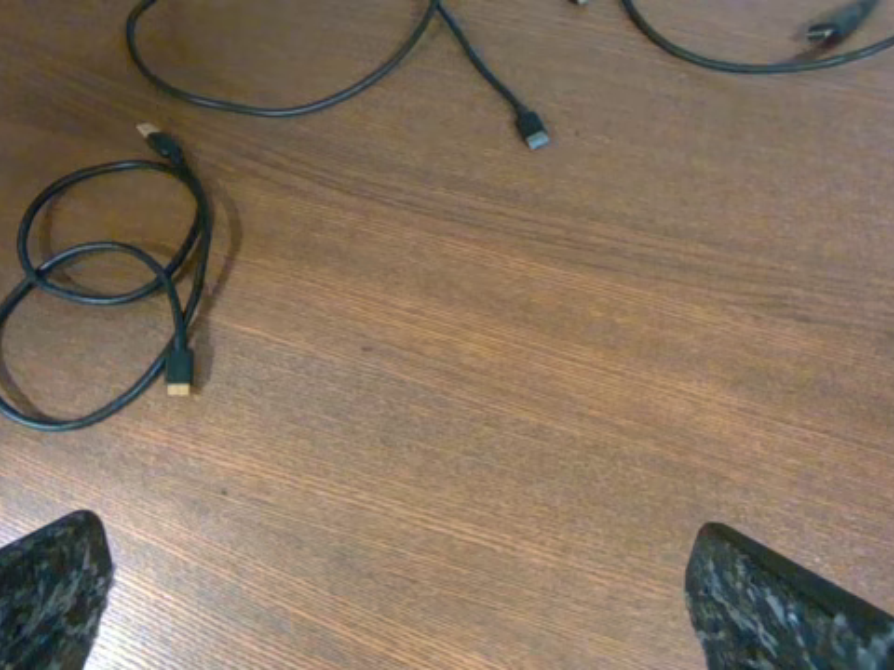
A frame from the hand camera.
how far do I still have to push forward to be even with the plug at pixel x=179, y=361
Still 23.3cm.
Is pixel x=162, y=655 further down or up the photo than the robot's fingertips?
Pixel x=162, y=655 is further down in the photo.
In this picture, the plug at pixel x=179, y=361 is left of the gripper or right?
Pretty sure it's left.
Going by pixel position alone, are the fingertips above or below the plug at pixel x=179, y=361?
In the camera image, the fingertips are below the plug at pixel x=179, y=361.
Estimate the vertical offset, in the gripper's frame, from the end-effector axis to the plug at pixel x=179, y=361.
Go 9.4cm down.
